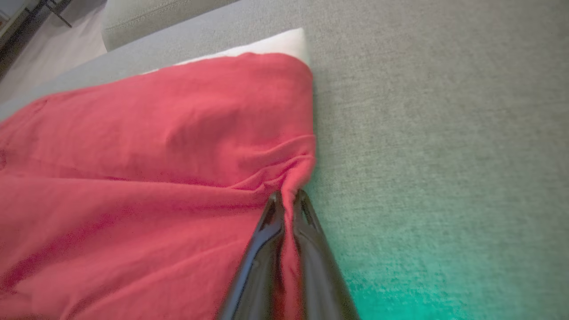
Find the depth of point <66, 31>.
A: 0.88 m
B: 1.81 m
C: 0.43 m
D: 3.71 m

B

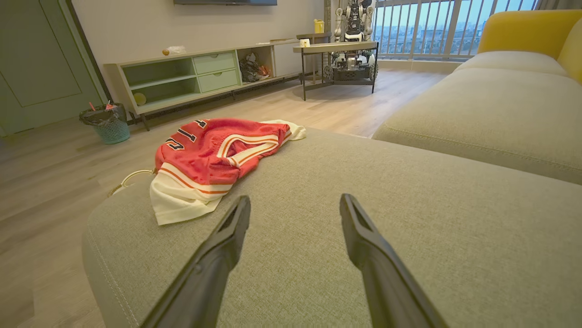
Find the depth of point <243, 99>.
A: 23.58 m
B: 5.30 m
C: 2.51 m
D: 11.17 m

C

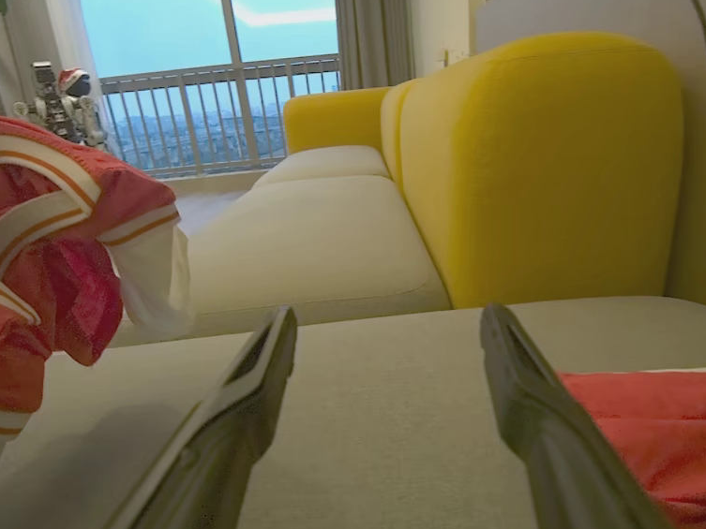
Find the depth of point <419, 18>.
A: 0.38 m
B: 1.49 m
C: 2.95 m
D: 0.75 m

C

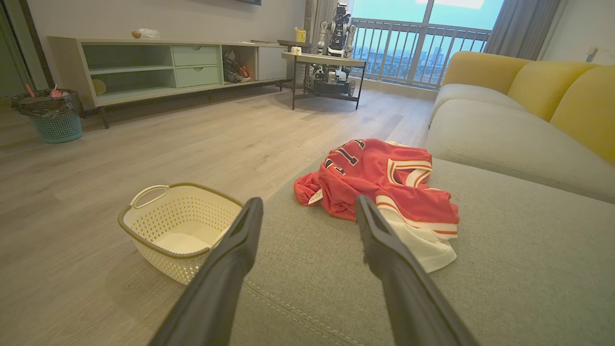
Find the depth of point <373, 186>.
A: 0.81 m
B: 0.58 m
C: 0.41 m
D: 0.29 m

D

